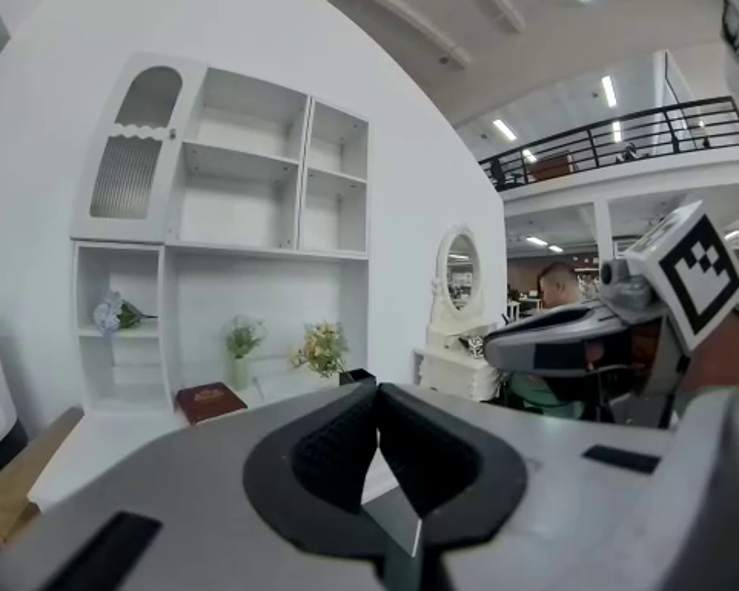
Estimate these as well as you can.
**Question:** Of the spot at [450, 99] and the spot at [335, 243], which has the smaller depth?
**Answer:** spot at [335, 243]

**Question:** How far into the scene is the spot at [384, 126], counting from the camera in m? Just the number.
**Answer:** 1.21

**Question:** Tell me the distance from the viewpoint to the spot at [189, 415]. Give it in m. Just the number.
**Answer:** 0.53

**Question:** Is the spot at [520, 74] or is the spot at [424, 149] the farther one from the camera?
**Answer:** spot at [520, 74]

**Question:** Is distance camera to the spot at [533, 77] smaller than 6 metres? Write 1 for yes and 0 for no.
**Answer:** 1

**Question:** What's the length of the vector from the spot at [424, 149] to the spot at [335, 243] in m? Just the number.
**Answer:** 1.03

